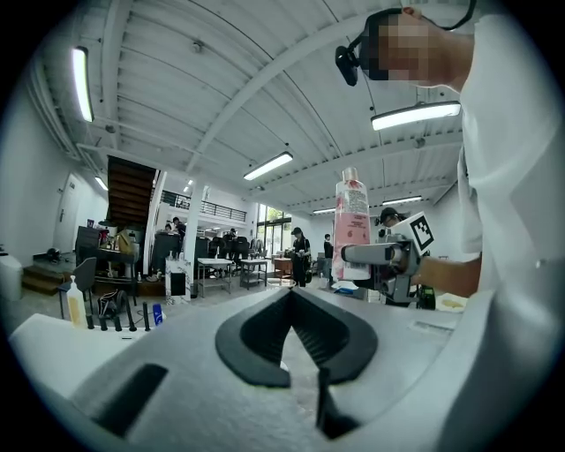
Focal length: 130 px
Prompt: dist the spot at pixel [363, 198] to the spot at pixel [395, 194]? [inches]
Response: around 182.1 inches

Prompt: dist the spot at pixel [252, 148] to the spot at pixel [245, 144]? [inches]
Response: around 6.2 inches

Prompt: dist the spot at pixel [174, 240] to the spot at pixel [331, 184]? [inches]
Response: around 160.9 inches

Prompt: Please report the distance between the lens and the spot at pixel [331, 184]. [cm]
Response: around 338.6 centimetres

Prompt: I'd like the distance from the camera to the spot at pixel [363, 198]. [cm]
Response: around 22.3 centimetres

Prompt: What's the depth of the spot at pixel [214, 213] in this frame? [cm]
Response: around 571.2 centimetres

